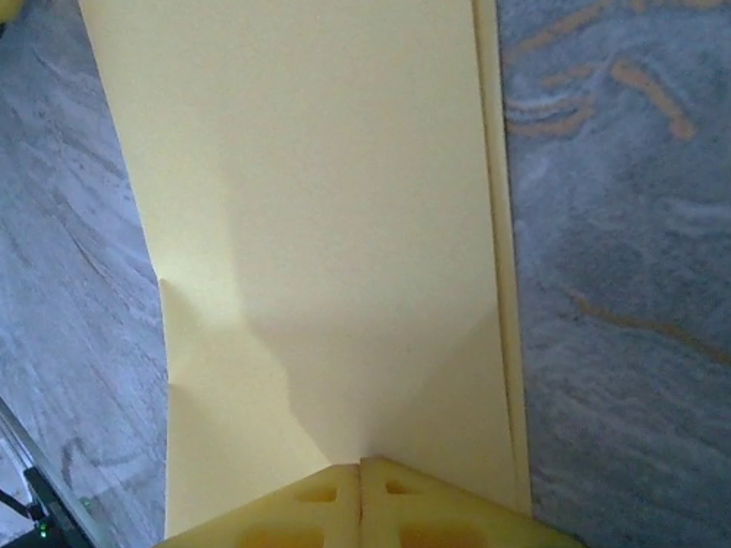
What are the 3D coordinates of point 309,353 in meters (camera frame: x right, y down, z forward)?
(-0.009, 0.013, 0.093)

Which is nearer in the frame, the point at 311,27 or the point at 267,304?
the point at 311,27

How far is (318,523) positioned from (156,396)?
0.111m

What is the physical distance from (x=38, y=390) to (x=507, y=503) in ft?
1.103

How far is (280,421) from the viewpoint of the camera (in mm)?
108

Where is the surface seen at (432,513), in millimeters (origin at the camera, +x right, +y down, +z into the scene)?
(9, 31, 73)

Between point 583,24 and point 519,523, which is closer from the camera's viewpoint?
point 583,24

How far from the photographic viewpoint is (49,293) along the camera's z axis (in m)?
0.231

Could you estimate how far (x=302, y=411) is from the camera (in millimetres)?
101

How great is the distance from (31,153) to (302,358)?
14.3cm

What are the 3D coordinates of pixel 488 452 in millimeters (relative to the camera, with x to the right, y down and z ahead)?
(15, 22, 71)

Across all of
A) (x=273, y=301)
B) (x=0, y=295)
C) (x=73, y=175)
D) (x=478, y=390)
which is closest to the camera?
(x=478, y=390)

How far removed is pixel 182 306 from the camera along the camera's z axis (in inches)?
4.96

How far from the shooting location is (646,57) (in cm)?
4.5

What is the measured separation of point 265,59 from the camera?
7.8cm

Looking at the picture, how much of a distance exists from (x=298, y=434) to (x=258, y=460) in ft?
0.069

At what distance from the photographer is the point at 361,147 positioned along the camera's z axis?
2.75 inches

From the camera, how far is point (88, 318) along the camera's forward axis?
0.645 ft

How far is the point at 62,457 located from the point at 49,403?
0.155 ft

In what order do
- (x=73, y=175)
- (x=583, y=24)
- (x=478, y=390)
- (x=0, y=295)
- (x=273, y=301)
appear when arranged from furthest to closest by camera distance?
(x=0, y=295) > (x=73, y=175) > (x=273, y=301) > (x=478, y=390) > (x=583, y=24)

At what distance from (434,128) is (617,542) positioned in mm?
49

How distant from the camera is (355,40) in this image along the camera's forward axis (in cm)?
6.5
